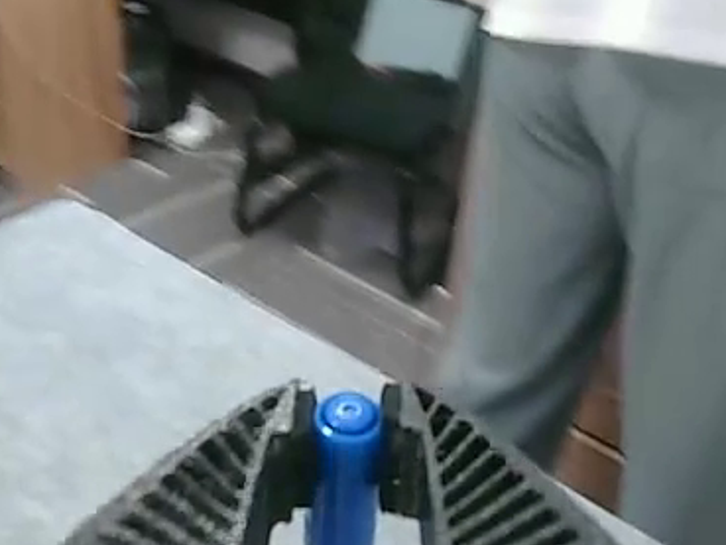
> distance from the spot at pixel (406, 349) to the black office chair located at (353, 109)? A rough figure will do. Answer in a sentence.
The vector from the spot at pixel (406, 349) to the black office chair located at (353, 109) has a length of 0.4 m.
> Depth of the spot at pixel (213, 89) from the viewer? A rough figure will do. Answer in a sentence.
The camera is separated from the spot at pixel (213, 89) by 2.2 m.
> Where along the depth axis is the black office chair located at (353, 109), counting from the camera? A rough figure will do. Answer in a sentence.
Measured from the camera, the black office chair located at (353, 109) is 1.6 m away.
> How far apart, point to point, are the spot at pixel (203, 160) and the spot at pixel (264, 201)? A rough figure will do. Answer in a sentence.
The straight-line distance between the spot at pixel (203, 160) and the spot at pixel (264, 201) is 0.3 m.
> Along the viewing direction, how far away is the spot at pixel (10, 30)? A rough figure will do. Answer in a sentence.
The camera sees the spot at pixel (10, 30) at a depth of 1.8 m.
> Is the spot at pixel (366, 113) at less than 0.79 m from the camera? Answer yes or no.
no
